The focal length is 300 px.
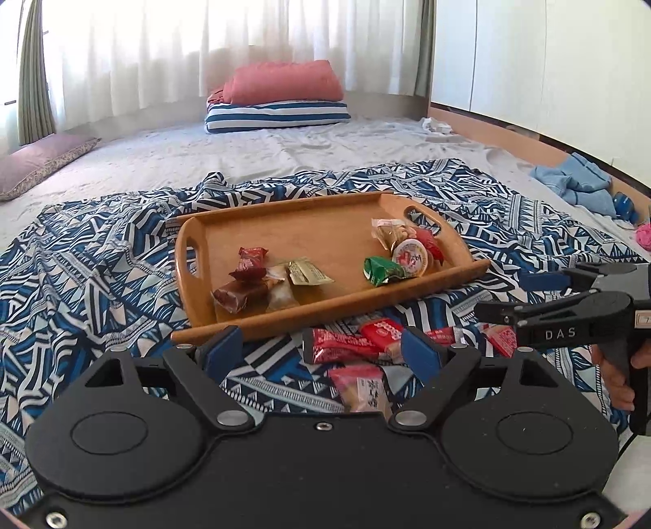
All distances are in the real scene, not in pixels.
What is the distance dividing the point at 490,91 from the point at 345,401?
1418 mm

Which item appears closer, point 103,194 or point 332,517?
point 332,517

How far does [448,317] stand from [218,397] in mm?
288

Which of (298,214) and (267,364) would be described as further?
(298,214)

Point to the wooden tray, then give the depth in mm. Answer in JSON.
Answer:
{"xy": [326, 232], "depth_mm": 433}

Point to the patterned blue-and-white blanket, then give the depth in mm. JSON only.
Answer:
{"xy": [102, 261], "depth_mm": 314}

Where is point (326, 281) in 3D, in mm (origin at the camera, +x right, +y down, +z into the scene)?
(2, 26, 309)

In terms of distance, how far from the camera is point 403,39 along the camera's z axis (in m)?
1.43

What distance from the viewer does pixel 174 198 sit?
51.0 cm

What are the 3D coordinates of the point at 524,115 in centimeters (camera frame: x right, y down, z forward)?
(83.0, -58.4, 95.6)

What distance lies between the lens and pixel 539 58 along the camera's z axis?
2.521ft

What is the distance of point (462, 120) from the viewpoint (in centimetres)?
130.9

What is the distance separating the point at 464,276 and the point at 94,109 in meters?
1.78

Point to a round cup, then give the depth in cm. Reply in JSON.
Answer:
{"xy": [413, 256], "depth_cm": 33.6}

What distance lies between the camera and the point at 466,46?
1.09 meters

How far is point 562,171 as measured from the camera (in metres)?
0.70

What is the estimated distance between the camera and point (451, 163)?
30.16 inches

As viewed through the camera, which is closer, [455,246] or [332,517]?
[332,517]

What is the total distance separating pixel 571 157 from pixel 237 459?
1.24 meters

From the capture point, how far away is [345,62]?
56.92 inches
